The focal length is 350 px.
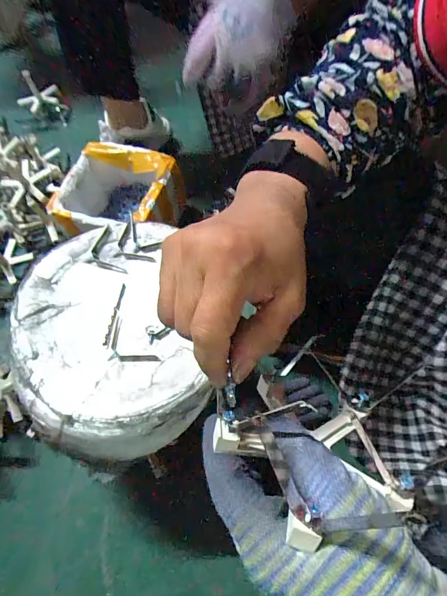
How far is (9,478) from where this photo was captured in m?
0.58

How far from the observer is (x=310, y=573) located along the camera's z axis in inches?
6.16

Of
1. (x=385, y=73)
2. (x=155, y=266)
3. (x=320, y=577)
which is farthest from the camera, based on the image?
(x=155, y=266)

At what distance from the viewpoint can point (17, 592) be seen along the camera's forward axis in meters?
0.52

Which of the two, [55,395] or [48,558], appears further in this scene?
[48,558]

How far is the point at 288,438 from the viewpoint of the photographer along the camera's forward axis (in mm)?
188

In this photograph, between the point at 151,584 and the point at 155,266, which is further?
the point at 151,584

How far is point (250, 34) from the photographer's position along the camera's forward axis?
43.9 cm

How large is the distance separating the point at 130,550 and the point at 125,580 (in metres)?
0.04

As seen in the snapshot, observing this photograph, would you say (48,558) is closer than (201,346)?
No

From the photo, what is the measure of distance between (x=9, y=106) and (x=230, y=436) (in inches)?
43.33

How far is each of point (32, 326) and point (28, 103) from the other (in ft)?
2.72

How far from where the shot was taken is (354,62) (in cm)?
25.2

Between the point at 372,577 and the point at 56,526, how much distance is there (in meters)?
0.57

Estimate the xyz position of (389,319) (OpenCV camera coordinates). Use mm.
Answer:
(173, 23, 365)

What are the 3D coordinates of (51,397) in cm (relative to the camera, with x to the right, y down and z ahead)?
(-18.3, 10.6, 37.2)

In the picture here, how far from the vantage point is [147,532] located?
0.54 metres

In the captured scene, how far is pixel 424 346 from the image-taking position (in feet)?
1.23

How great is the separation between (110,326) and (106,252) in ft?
0.35

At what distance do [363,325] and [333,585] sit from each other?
25.2 cm

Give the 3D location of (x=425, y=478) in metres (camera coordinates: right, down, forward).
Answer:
(0.185, 0.166, 0.320)

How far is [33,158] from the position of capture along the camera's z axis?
82.5 centimetres

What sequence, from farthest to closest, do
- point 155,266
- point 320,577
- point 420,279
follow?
point 155,266 → point 420,279 → point 320,577
